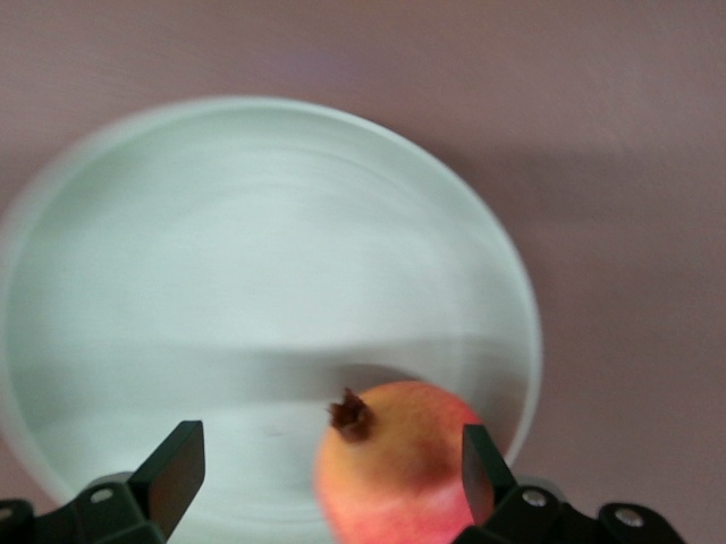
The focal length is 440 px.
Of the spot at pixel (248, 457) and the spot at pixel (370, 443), the spot at pixel (370, 443) is higher.
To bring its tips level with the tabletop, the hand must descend 0.049 m.
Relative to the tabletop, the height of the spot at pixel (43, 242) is 0.018 m.
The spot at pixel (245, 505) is 0.000 m above the tabletop.
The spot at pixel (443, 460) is 0.052 m above the tabletop.
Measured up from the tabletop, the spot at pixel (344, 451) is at 0.042 m.
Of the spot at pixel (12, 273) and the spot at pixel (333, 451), the spot at pixel (12, 273) is lower.
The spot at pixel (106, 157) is 0.015 m above the tabletop.
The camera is 0.191 m above the tabletop.
